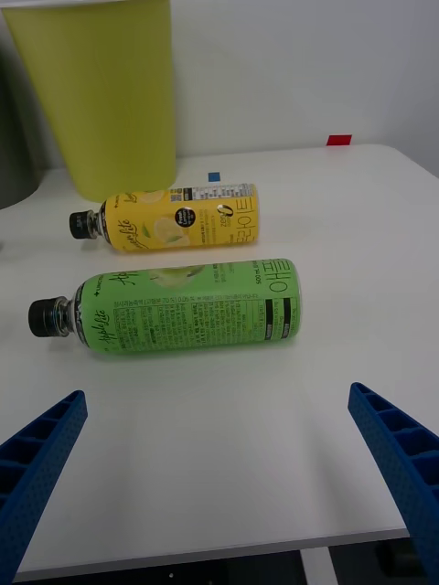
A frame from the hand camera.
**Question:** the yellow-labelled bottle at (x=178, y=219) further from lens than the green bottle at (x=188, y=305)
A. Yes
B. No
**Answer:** A. Yes

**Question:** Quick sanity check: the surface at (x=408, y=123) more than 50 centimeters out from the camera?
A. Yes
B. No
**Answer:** A. Yes

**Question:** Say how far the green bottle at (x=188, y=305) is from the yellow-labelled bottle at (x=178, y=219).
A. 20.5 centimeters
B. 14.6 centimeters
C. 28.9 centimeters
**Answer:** B. 14.6 centimeters

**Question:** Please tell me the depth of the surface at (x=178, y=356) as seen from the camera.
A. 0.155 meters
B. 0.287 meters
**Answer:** B. 0.287 meters

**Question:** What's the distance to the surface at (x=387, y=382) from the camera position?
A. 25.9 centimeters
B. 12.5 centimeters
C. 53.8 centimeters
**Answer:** A. 25.9 centimeters

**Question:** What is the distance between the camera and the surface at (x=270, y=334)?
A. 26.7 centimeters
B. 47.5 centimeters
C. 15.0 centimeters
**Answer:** A. 26.7 centimeters

